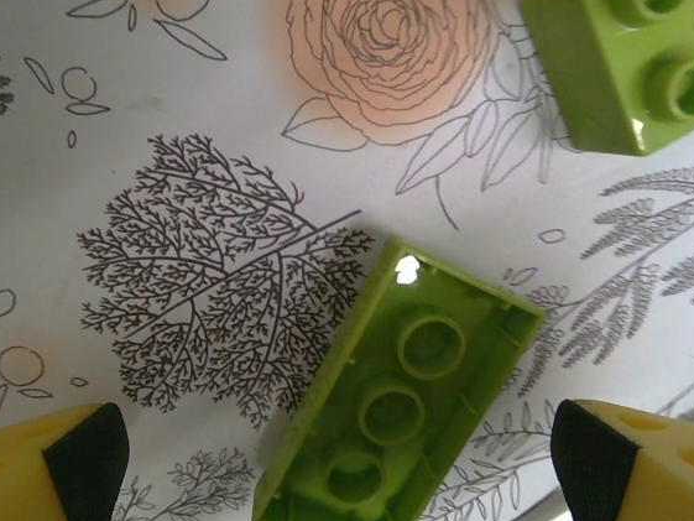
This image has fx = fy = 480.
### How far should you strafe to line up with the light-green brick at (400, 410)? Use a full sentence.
The arm's lateral step to align the jaws with the light-green brick at (400, 410) is 0.5 inches right.

